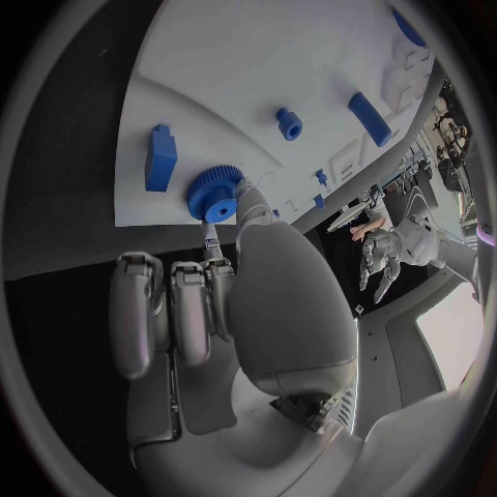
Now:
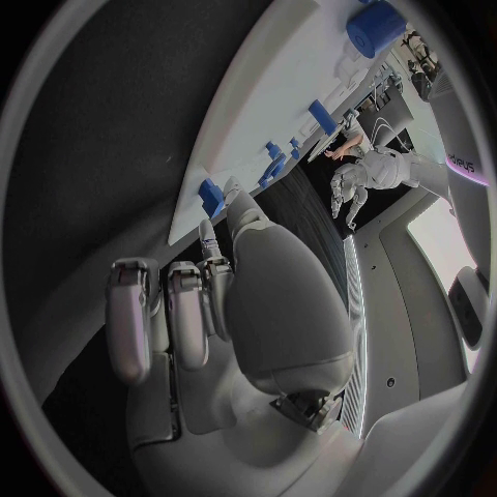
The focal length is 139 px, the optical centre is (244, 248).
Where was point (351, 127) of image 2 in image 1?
[376, 207]
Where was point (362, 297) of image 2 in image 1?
[357, 388]
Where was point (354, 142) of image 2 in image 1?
[376, 224]
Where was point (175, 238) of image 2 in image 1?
[128, 217]
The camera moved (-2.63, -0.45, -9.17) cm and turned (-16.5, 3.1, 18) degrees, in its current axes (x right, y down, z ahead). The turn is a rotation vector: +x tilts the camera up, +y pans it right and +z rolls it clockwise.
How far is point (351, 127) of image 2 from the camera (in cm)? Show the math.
Same point in image 1: (376, 207)
Lens distortion: too large to triangulate
Depth ≈ 108.2 cm
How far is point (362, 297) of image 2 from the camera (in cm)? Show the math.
Same point in image 1: (357, 388)
Lens distortion: too large to triangulate
Depth ≈ 147.5 cm
